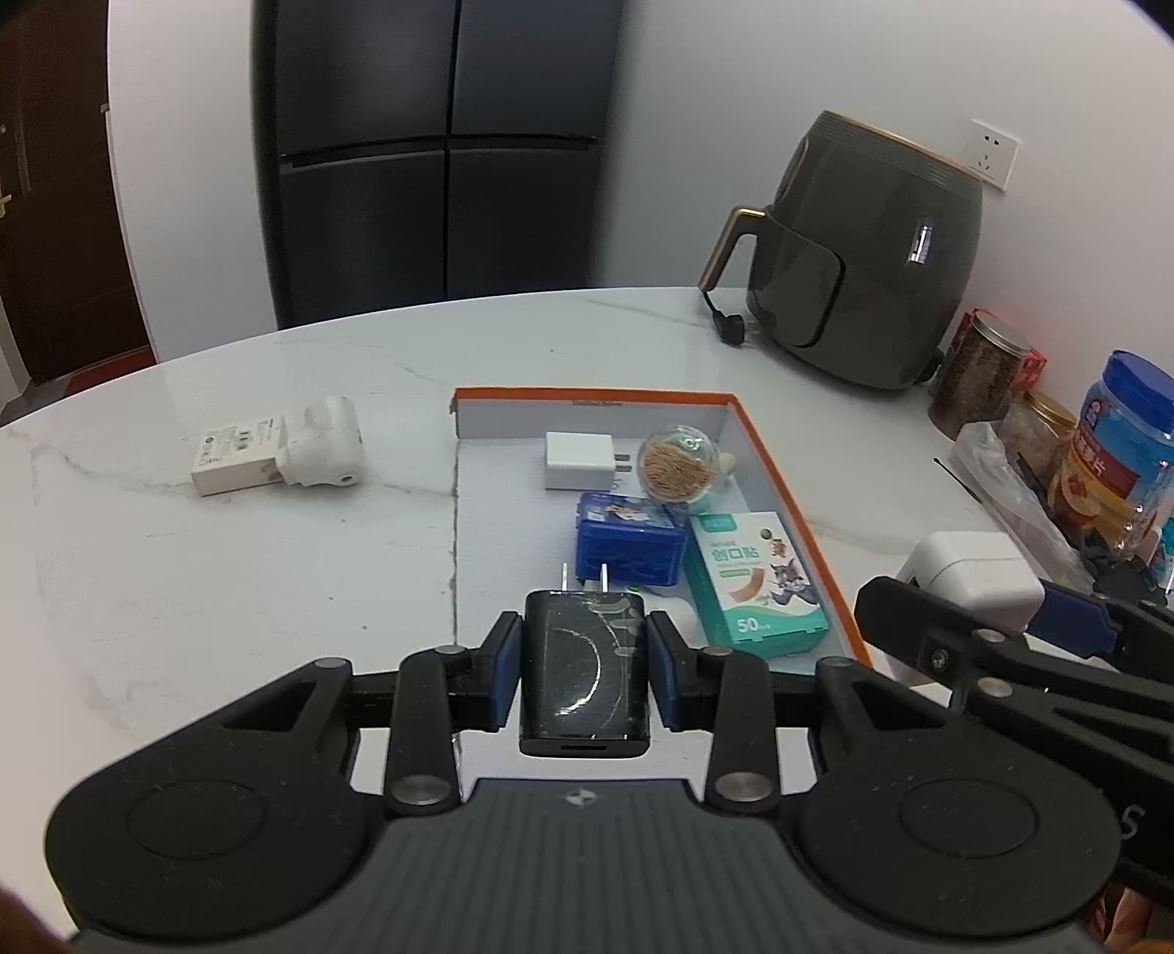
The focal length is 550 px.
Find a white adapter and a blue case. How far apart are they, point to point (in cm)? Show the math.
White adapter: at (580, 461), depth ≈ 38.0 cm
Blue case: at (629, 534), depth ≈ 28.4 cm
Difference in the image plane ≈ 5.2 cm
Depth difference = 38.0 − 28.4 = 9.6 cm
Straight-line distance = √(difference in the image plane² + depth difference²) = √(5.2² + 9.6²) = 10.9 cm
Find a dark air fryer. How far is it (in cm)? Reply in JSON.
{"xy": [866, 236], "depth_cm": 44.4}
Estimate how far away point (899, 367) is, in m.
0.531
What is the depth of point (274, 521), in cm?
34.3
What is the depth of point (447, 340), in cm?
52.9
